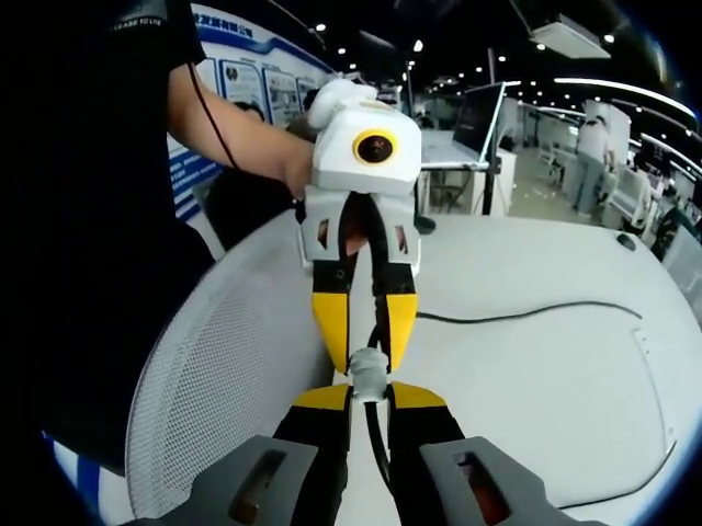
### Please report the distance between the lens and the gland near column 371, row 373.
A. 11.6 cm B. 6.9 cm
A.

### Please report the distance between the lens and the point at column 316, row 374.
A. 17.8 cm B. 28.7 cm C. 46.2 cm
B.

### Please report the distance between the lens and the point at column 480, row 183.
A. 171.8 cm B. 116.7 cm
A.

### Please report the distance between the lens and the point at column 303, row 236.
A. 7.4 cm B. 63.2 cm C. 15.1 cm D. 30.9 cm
C.

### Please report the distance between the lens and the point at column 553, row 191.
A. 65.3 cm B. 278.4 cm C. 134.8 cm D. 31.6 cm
B.

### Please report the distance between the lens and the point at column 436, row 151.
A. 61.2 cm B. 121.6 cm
A.

